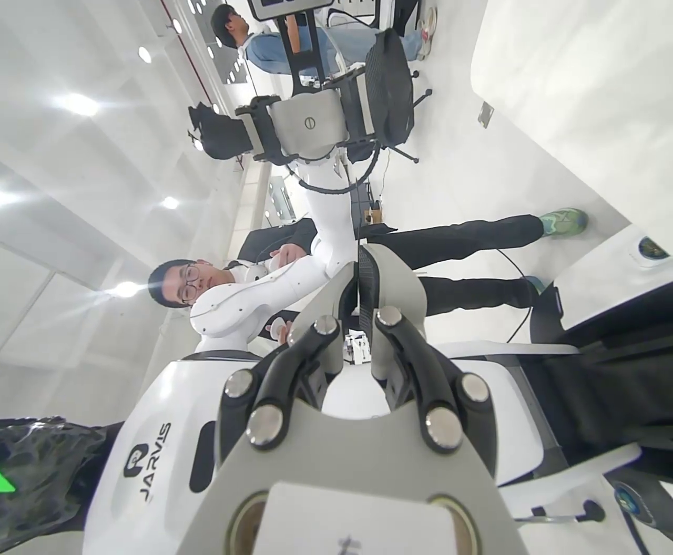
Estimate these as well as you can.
[request] Is the gap between the camera and point (x=329, y=114) smaller than 0.08 metres? Write 1 for yes and 0 for no.
[reply] 0
[request] Say which is nearer to the lens: point (x=439, y=188) or point (x=264, y=239).
[reply] point (x=264, y=239)
[request] What's the distance between point (x=439, y=188) and point (x=470, y=175)? (in metres)
[reply] 0.50 metres
[request] Tell me if point (x=136, y=109) is nearer to the camera than 2 metres. Write 1 for yes and 0 for no.
[reply] 0
[request] is point (x=470, y=175) closer than 1 metre to the camera
Write 1 for yes and 0 for no.
[reply] 0
